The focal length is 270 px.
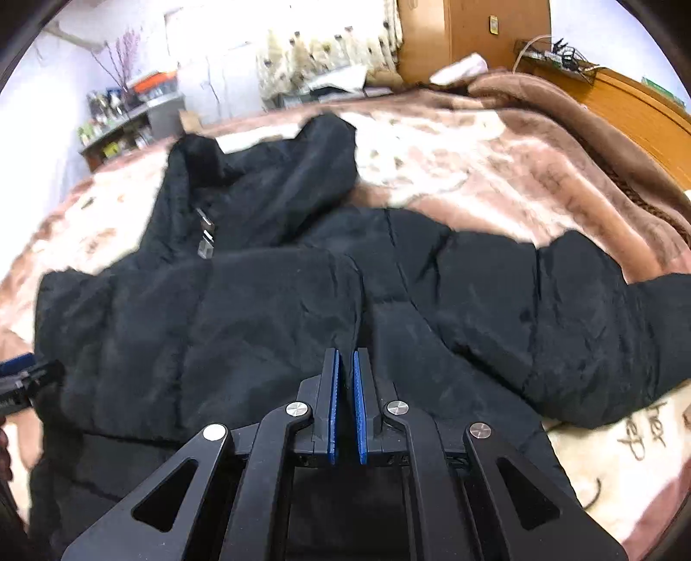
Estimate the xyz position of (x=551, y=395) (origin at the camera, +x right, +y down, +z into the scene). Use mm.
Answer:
(133, 68, 124)

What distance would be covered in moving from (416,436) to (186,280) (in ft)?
0.660

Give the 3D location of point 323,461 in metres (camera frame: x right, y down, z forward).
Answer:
(-0.006, 0.046, 0.062)

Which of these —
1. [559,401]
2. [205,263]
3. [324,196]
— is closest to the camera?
[559,401]

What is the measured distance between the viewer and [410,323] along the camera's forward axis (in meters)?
0.170

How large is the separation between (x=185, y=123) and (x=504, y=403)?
1.995 m

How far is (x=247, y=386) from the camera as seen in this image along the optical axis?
0.139 m

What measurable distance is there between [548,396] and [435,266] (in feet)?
0.429

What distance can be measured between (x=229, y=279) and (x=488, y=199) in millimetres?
324

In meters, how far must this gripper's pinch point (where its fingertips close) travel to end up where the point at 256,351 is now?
0.060

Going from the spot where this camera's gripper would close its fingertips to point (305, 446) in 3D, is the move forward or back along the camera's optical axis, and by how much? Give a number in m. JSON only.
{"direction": "back", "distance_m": 0.065}

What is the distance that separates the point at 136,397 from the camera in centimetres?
12.4

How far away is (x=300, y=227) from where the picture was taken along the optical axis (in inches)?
9.29

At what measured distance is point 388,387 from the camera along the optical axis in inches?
3.75

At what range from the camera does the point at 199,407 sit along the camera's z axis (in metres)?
0.131

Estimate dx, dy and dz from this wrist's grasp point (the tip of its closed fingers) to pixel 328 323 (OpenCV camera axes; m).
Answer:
(-0.011, -0.016, 0.040)

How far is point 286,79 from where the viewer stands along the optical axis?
3.964 feet

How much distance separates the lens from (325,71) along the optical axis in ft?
4.088

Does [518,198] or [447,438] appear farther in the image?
[518,198]

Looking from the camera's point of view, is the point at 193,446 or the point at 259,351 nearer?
the point at 193,446

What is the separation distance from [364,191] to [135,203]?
0.509 m

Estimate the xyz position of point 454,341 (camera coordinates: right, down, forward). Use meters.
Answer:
(0.070, 0.033, 0.160)

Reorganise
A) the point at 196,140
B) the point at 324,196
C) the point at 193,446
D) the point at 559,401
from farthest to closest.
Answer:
the point at 196,140 > the point at 324,196 > the point at 559,401 > the point at 193,446

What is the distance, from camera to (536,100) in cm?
34.0

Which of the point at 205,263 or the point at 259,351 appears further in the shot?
the point at 205,263

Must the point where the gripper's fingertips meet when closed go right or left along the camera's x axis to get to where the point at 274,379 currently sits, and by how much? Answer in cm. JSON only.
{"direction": "left", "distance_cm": 4.0}

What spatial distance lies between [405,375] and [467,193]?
0.285 meters
